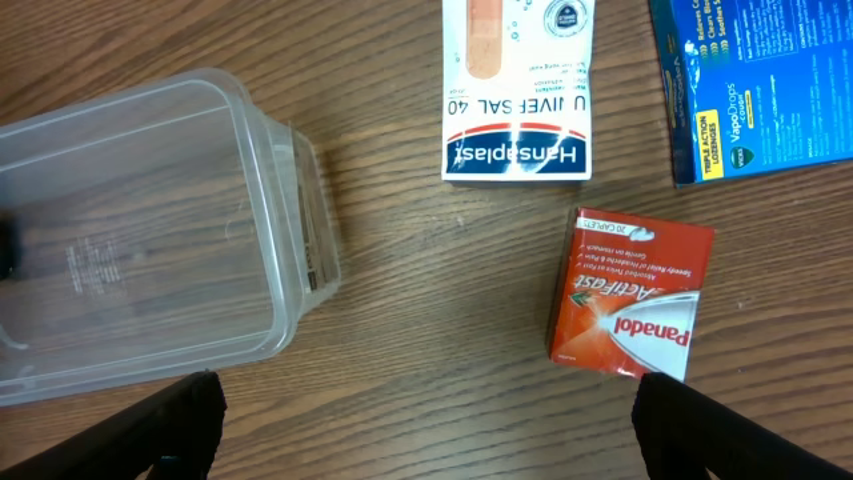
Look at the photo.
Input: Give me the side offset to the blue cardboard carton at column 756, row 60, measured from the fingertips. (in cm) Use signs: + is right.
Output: +16.5
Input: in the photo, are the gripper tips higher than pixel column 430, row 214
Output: no
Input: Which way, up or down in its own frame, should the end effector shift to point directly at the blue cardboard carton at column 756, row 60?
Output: up
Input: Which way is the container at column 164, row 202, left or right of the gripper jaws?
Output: left
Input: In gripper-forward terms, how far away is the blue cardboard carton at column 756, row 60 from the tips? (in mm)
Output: 160
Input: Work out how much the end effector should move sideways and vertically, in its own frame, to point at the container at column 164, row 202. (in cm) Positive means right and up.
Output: [-18.7, -3.4]
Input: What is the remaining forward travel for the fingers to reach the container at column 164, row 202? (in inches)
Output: 8.6
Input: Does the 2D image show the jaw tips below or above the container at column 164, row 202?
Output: below
